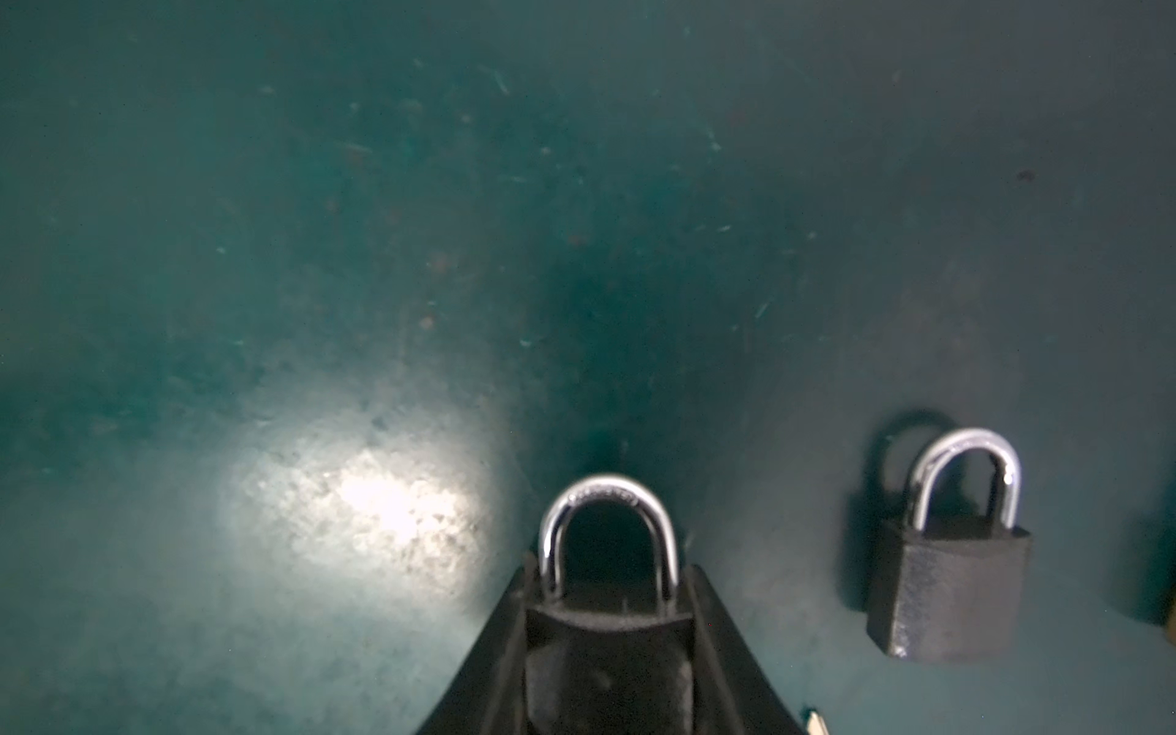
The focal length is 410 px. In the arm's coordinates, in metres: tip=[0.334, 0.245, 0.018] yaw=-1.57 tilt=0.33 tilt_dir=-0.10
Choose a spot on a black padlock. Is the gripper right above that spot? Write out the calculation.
Black padlock: at (608, 674)
Where the gripper would land: (605, 590)
Gap right in the picture ~ 0.000 m
Gap up in the picture ~ 0.000 m
Picture right, in the arm's axes = (cos(yaw), sin(yaw)) = (cos(-1.57), sin(-1.57)) = (0.001, -1.000)
Picture up, in the arm's axes = (-sin(yaw), cos(yaw)) = (1.000, 0.001)
Move = gap right * picture right + gap up * picture up = 0.000 * (0.001, -1.000) + 0.000 * (1.000, 0.001) = (0.000, 0.000) m
Goal = tip + move = (0.334, 0.245) + (0.000, 0.000) = (0.334, 0.245) m
Distance to move = sqrt(0.000**2 + 0.000**2) = 0.000 m
Lined up (within 0.02 m)? 0.000 < 0.02, so yes
